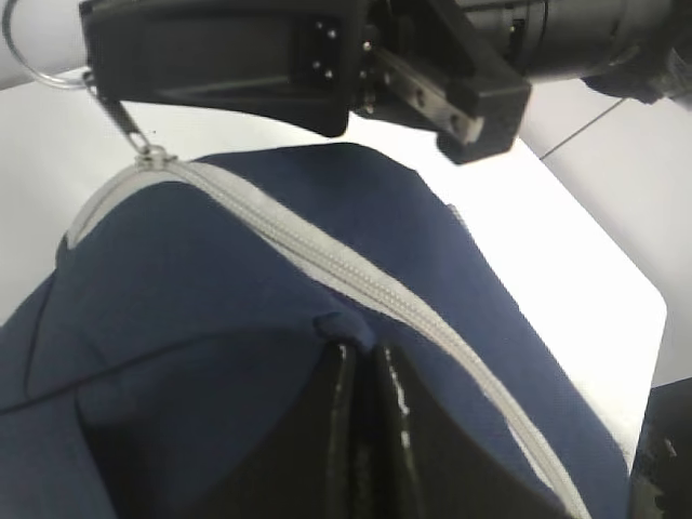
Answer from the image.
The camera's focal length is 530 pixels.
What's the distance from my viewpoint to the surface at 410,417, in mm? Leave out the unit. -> 86
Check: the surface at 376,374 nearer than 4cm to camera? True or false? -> False
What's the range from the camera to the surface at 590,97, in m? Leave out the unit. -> 0.611
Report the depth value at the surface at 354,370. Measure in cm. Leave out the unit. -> 9.9
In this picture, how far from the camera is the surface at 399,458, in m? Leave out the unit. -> 0.073
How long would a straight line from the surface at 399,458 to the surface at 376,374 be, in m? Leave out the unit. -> 0.026
